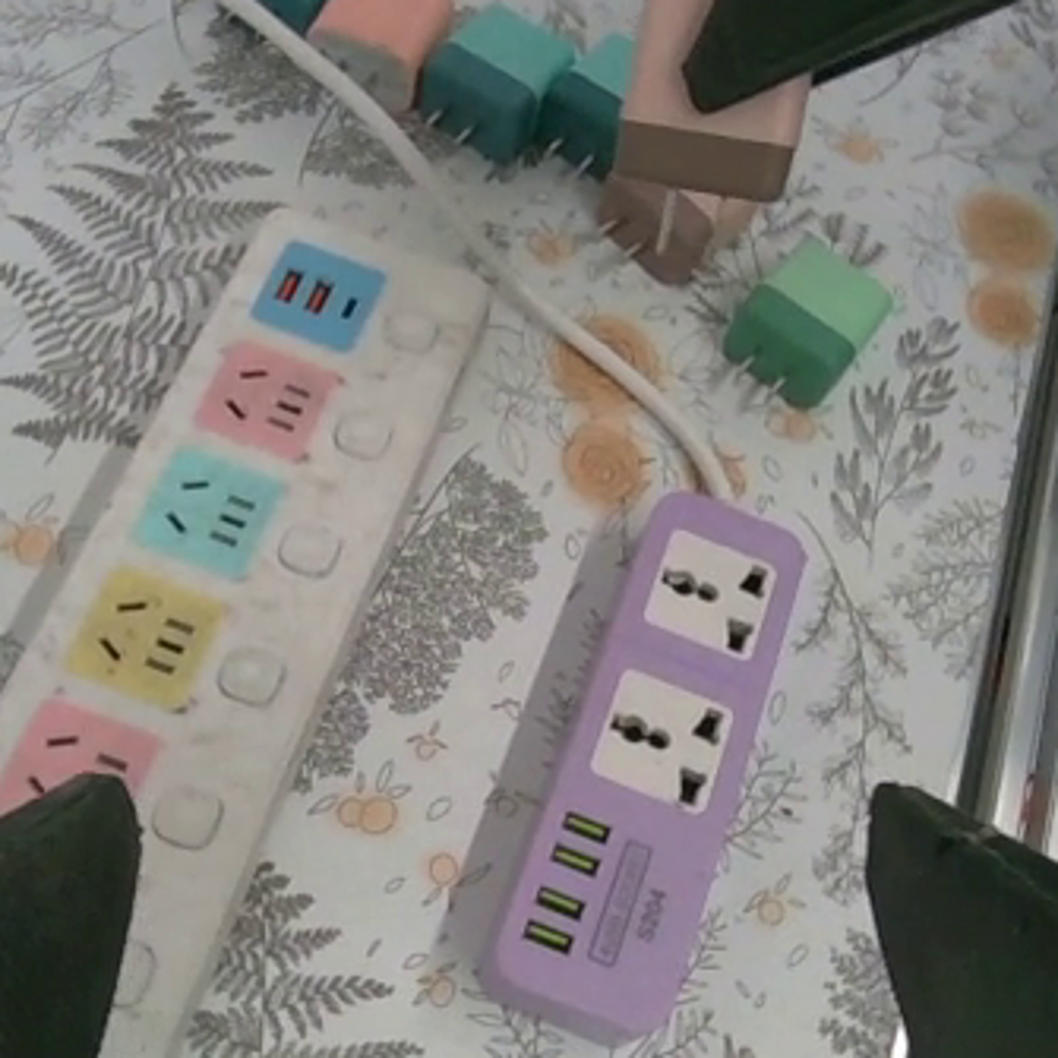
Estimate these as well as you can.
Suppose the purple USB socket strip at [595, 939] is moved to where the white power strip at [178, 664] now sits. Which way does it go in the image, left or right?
Left

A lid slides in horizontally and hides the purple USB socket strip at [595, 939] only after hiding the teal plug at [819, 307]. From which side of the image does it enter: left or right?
Right

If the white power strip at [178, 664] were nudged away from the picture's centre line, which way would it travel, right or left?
Left

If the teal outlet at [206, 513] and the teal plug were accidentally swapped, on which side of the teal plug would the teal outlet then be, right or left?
Right

